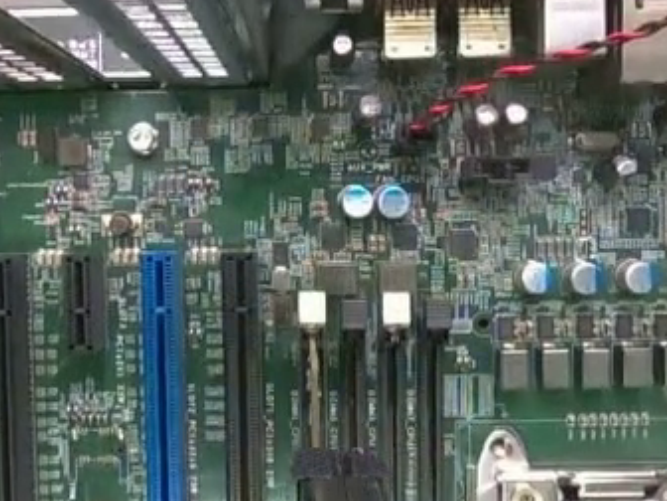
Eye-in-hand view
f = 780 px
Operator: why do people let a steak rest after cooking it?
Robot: resting helps the meat hold on to its juices when you cut it.
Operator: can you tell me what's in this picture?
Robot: it's a close-up of a green computer circuit board with expansion slots, capacitors, small chips and a twisted red and black wire.
Operator: How far does point (531, 488) lie from the point of view of this shot? [centimetres] Digits only.
Robot: 20.8
Operator: How much distance separates the camera from the motherboard located at (60, 146)? [centimetres] Digits only.
Robot: 20.3
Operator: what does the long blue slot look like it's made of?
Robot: plastic
Operator: How far away from the viewer does point (437, 197) sit? [centimetres] Digits only.
Robot: 20.8
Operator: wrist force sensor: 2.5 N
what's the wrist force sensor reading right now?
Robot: the wrist force sensor reads 2.5 N.
Operator: Camera-to-silver processor socket located at (616, 496) range? [centimetres] Digits only.
Robot: 20.9
